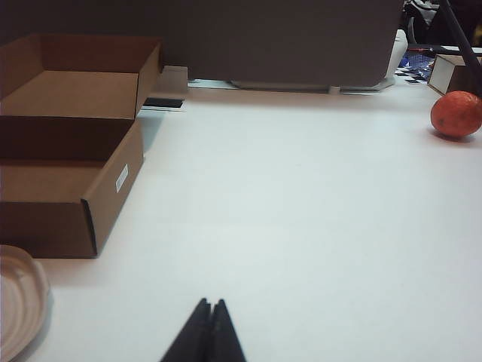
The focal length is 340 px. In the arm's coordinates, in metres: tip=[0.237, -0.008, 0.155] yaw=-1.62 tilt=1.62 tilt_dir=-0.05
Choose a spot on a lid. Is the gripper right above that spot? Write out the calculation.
Lid: at (19, 298)
Going straight down, the gripper lands: below the image
Gap right in the image ≈ -0.162 m
Gap up in the image ≈ 0.120 m
Image right, in the arm's axes = (cos(yaw), sin(yaw)) = (cos(-1.62), sin(-1.62)) = (-0.049, -0.999)
Image up, in the arm's axes = (-sin(yaw), cos(yaw)) = (0.999, -0.049)
Move = gap right × image right + gap up × image up = -0.162 × (-0.049, -0.999) + 0.120 × (0.999, -0.049) = (0.128, 0.156) m
Goal = tip + move = (0.237, -0.008) + (0.128, 0.156) = (0.365, 0.148) m
Length of the move = √(0.128² + 0.156²) = 0.202 m
Lined up (within 0.02 m)? 0.202 ≥ 0.02, so no
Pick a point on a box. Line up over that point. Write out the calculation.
Box: at (71, 144)
Going straight down, the gripper lands: below the image
Gap right in the image ≈ -0.218 m
Gap up in the image ≈ 0.348 m
Image right, in the arm's axes = (cos(yaw), sin(yaw)) = (cos(-1.62), sin(-1.62)) = (-0.049, -0.999)
Image up, in the arm's axes = (-sin(yaw), cos(yaw)) = (0.999, -0.049)
Move = gap right × image right + gap up × image up = -0.218 × (-0.049, -0.999) + 0.348 × (0.999, -0.049) = (0.358, 0.201) m
Goal = tip + move = (0.237, -0.008) + (0.358, 0.201) = (0.595, 0.193) m
Length of the move = √(0.358² + 0.201²) = 0.411 m
Lined up before moving (within 0.02 m)? 0.411 ≥ 0.02, so no
